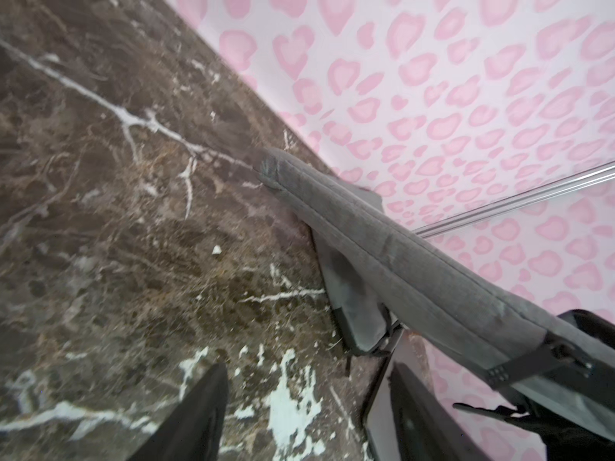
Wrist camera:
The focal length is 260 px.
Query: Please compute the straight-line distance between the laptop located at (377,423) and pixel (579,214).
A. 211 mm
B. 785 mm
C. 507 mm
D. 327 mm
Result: B
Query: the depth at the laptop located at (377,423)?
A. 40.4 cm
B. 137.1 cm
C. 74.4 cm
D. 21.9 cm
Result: A
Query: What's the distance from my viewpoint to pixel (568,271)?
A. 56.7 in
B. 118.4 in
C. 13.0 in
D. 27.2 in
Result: D
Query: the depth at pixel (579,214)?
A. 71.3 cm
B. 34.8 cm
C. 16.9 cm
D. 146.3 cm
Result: A
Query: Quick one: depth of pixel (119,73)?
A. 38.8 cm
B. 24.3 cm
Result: B
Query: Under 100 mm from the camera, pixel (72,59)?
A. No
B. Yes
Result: A
